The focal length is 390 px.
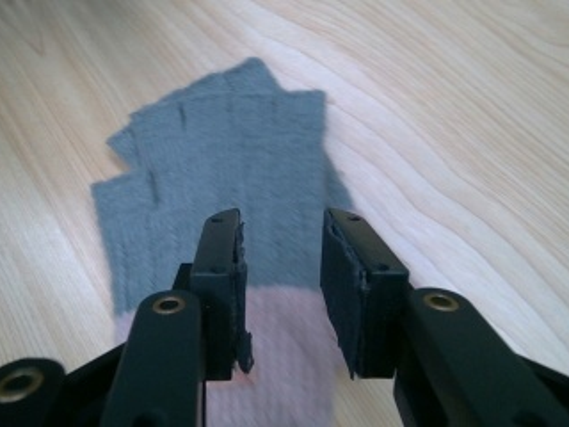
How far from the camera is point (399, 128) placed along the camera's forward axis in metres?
0.202

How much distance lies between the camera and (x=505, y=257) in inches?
7.20

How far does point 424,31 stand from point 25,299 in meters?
0.249

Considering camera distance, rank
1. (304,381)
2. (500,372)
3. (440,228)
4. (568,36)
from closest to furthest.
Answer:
1. (500,372)
2. (304,381)
3. (440,228)
4. (568,36)

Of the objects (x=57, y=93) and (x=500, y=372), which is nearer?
(x=500, y=372)

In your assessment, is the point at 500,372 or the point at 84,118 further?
the point at 84,118

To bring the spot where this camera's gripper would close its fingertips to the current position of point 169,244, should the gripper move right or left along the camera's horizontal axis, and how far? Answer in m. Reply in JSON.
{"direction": "left", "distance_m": 0.052}

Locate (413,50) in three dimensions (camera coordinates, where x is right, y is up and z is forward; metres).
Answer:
(0.070, 0.089, 0.217)

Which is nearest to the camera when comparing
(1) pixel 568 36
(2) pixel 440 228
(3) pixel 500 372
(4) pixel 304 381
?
(3) pixel 500 372

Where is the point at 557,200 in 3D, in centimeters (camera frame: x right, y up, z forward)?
(12.7, 0.6, 19.2)

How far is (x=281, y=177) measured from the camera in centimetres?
18.0

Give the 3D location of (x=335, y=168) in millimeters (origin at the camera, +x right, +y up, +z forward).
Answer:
(24, 22, 193)

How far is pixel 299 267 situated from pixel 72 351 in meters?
0.108

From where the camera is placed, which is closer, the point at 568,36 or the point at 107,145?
the point at 107,145

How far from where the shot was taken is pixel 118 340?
16.5cm

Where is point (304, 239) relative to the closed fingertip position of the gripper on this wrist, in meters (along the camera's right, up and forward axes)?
(0.010, -0.003, 0.062)

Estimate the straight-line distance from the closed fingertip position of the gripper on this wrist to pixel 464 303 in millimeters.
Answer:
53

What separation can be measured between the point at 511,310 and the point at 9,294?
0.228 meters

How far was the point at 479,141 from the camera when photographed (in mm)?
201

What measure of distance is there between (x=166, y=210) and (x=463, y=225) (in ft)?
0.455

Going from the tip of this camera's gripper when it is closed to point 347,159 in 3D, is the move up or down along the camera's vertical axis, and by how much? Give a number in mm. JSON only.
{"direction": "up", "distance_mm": 36}

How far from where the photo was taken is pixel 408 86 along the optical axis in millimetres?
210

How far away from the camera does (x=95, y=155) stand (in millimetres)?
194

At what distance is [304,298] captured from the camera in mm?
170

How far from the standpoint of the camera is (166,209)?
0.178m

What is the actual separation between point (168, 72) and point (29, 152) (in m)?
0.087
